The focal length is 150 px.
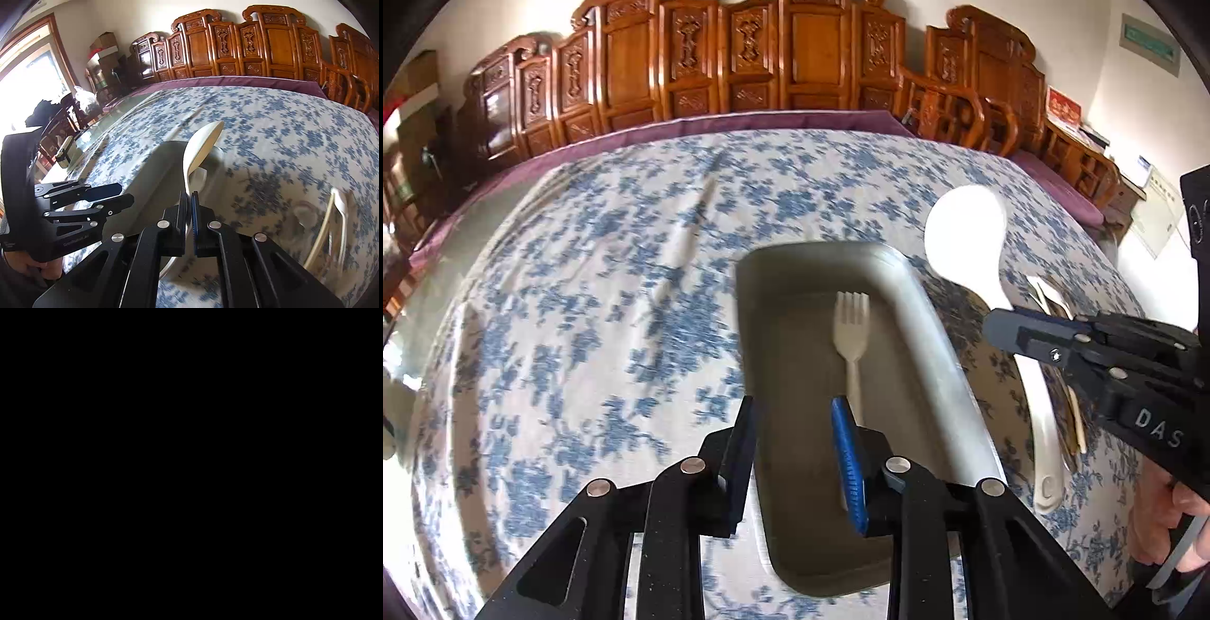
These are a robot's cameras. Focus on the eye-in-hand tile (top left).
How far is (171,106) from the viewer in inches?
20.16

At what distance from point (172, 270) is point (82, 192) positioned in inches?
6.01

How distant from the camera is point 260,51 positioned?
0.774m

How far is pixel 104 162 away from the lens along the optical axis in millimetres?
379

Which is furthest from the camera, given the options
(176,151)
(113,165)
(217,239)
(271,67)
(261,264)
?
(271,67)

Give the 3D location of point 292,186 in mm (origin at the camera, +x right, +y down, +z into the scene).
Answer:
(165, 42, 188)

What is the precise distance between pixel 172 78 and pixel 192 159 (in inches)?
57.93

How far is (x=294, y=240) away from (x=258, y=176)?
120 millimetres

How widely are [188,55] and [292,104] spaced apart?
1.153 metres

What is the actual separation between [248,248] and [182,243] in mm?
36

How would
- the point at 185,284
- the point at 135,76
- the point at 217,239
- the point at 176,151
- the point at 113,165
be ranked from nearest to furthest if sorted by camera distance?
the point at 217,239
the point at 185,284
the point at 176,151
the point at 113,165
the point at 135,76

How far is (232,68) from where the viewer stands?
97.7 centimetres

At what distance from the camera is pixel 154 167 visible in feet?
0.823

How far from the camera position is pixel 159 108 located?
54.1 centimetres

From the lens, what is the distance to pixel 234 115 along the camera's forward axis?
1.189ft

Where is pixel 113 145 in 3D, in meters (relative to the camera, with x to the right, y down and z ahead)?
(-0.246, -0.047, 0.433)

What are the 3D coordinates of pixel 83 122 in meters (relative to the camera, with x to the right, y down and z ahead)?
(-1.148, -0.411, 1.253)

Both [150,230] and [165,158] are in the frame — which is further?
[165,158]

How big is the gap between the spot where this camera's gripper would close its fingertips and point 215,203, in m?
0.096

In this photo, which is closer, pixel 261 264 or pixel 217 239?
pixel 261 264

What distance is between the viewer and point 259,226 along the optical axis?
0.167 meters

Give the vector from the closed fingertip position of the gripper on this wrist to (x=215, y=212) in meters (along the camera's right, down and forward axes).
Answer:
(0.039, 0.040, 0.072)

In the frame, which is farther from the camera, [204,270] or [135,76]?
[135,76]

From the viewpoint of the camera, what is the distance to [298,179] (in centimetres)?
19.1

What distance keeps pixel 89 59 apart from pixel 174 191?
2.209 meters

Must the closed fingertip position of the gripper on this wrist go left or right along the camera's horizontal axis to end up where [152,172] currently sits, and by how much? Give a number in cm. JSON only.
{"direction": "left", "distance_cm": 6.4}

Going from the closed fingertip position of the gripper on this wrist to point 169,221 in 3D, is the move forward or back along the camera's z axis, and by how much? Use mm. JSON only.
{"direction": "back", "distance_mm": 45}
